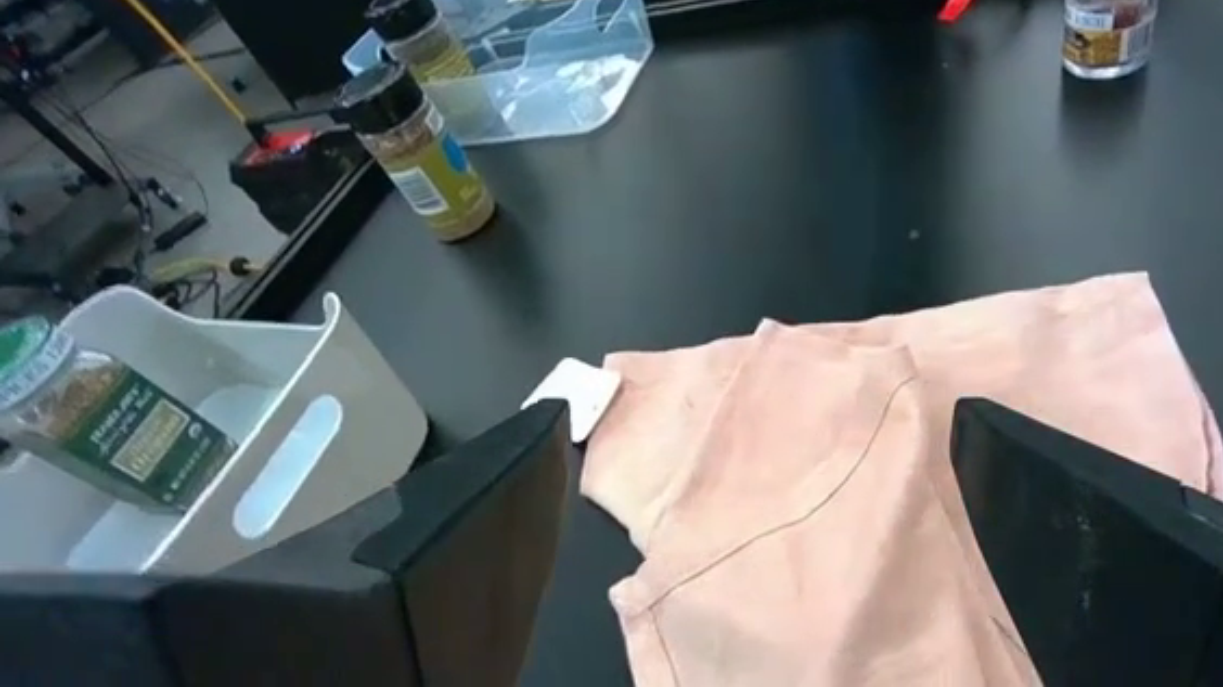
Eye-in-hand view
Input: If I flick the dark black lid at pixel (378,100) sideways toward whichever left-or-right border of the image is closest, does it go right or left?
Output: left
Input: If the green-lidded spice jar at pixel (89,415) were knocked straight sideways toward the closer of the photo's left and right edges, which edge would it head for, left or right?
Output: left
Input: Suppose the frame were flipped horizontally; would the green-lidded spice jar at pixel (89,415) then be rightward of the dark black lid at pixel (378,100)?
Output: yes
